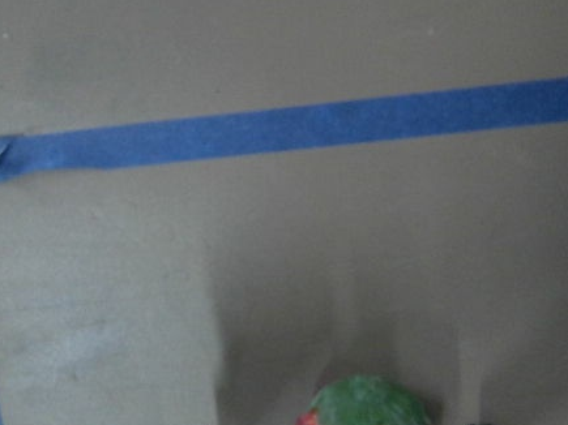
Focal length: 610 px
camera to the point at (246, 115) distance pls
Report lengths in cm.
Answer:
14.3 centimeters
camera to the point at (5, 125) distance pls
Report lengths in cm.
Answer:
14.6 centimeters
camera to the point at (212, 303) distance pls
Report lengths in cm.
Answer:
15.1 centimeters
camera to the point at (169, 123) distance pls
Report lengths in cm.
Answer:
14.4 centimeters
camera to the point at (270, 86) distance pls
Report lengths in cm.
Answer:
14.2 centimeters
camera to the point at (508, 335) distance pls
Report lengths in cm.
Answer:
14.9 centimeters
